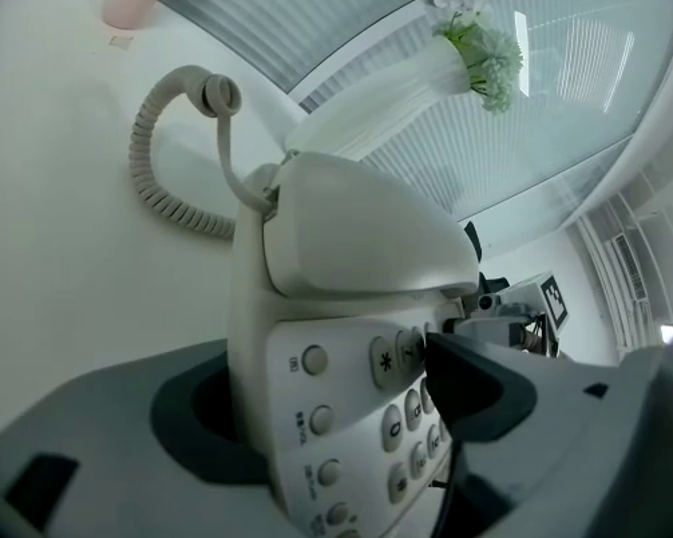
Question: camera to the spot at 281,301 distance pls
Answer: Approximately 0.081 meters

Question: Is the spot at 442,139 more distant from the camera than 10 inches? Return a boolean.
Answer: True

